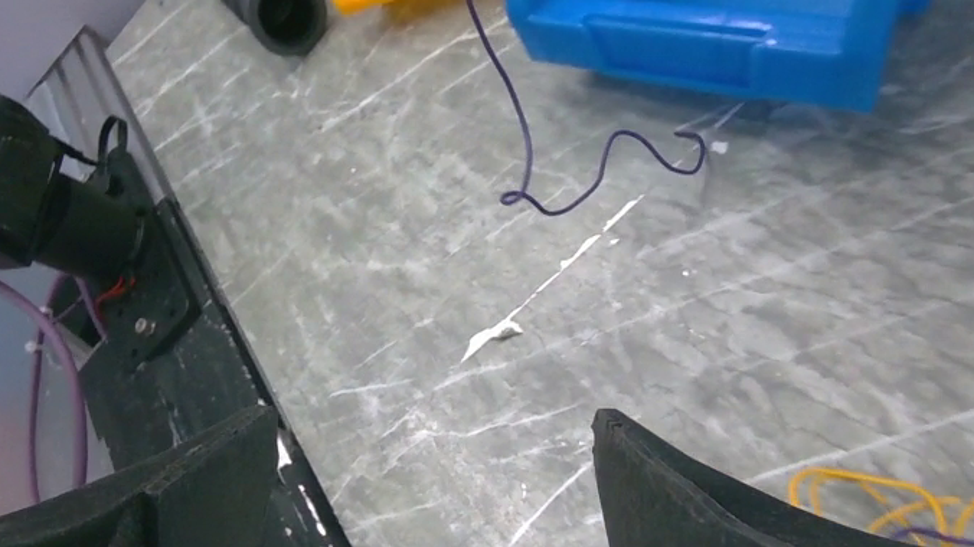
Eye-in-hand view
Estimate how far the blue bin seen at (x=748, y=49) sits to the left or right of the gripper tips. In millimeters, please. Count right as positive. 114
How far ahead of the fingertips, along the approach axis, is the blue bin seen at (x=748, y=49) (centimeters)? 15.1
